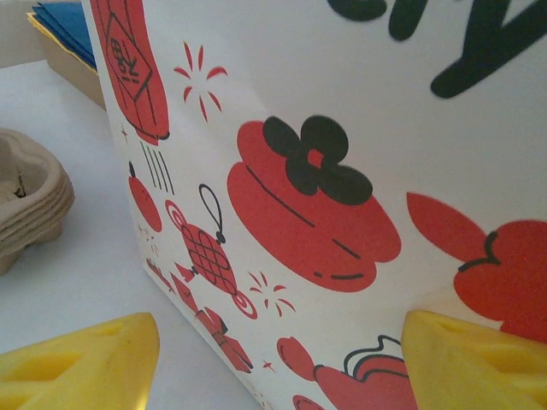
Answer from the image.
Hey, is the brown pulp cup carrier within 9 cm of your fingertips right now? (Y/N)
N
